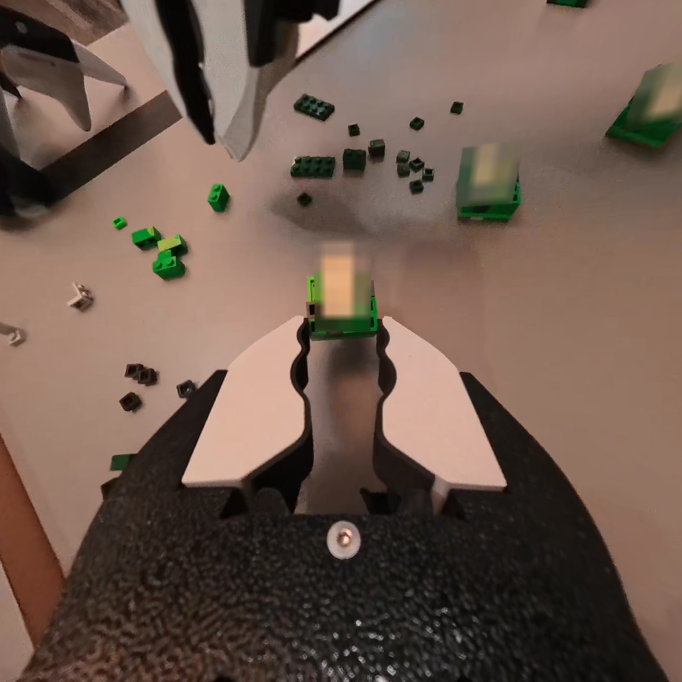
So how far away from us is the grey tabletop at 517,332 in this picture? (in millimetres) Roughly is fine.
That's 162 millimetres.

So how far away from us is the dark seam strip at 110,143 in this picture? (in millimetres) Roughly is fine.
That's 252 millimetres.

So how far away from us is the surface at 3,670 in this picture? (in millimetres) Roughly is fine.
That's 115 millimetres.

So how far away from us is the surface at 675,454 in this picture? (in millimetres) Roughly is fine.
That's 135 millimetres.

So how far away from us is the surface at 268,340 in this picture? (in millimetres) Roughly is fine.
That's 109 millimetres.

